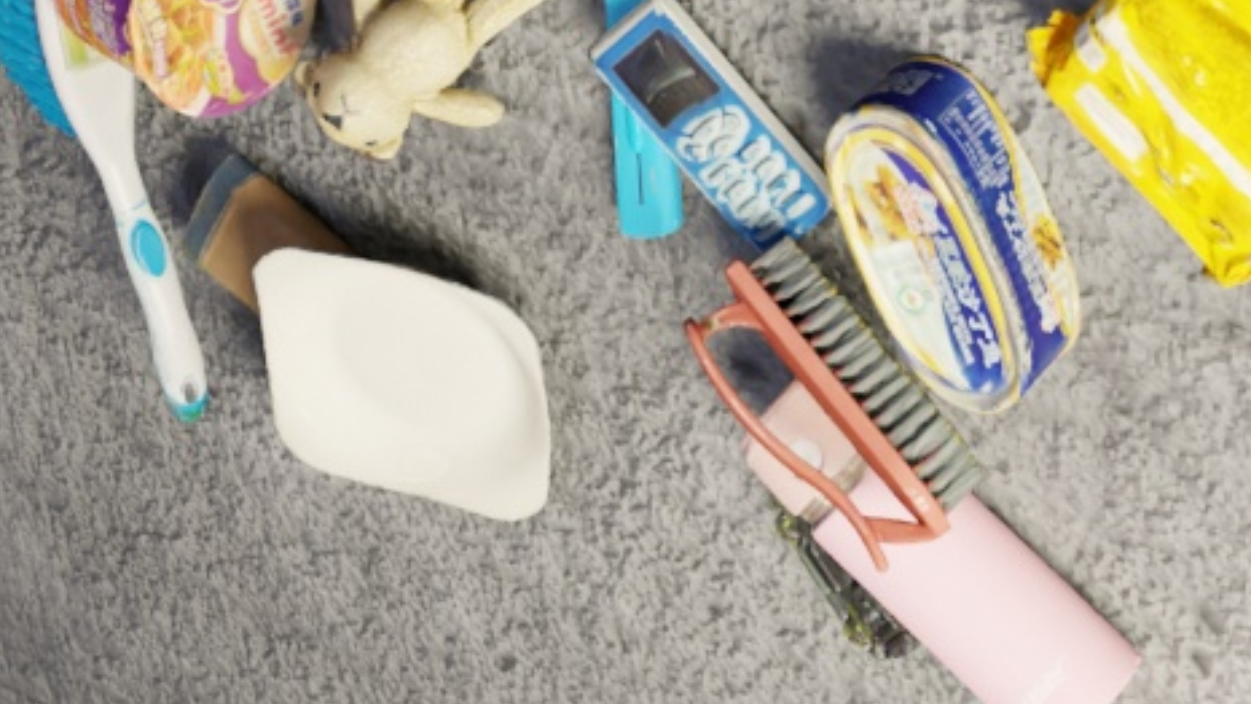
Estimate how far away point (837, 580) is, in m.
1.161
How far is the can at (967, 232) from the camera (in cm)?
103.7
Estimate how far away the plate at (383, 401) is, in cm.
129.4
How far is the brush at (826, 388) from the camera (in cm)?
107.3
